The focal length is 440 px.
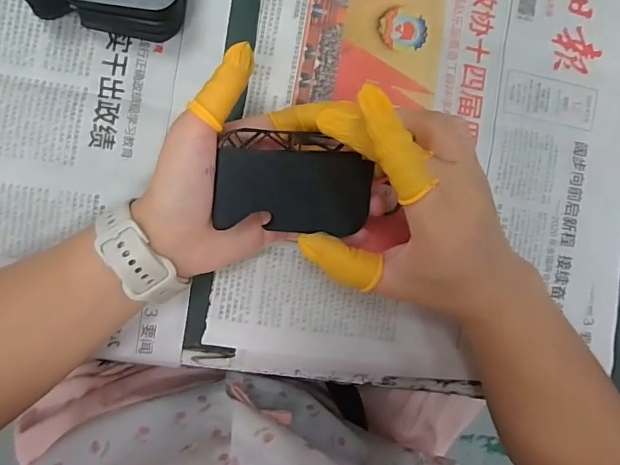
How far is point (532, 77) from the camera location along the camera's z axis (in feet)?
1.037

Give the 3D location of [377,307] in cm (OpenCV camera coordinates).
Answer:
(4.5, 4.9, 30.9)

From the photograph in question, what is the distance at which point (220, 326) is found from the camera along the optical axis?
0.920 ft

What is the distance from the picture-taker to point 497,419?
1.042 feet

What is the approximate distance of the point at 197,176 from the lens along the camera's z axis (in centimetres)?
22.1

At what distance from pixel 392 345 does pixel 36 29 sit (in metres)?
0.309

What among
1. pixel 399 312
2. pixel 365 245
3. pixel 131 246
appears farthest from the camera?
pixel 399 312

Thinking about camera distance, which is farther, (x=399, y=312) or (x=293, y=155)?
(x=399, y=312)

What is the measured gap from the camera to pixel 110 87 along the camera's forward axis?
0.887 feet

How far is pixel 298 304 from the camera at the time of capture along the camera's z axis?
29.6 centimetres

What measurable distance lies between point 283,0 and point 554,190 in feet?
0.769

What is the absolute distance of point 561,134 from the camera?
0.325 meters

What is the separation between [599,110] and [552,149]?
0.049m

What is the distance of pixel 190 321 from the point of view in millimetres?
295

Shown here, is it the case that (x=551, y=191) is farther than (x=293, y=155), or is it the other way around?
(x=551, y=191)

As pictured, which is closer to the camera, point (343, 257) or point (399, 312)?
point (343, 257)

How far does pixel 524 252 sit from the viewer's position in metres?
0.327

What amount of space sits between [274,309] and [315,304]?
2.8 centimetres

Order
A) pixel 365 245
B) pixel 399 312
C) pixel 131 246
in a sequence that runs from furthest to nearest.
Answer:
pixel 399 312 → pixel 365 245 → pixel 131 246

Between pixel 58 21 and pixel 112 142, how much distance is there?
3.30 inches

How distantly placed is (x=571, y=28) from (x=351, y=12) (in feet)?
0.547

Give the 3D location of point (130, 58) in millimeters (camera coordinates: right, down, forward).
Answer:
(-116, -113, 271)

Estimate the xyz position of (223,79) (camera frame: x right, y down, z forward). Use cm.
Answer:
(-4.5, -7.9, 21.9)
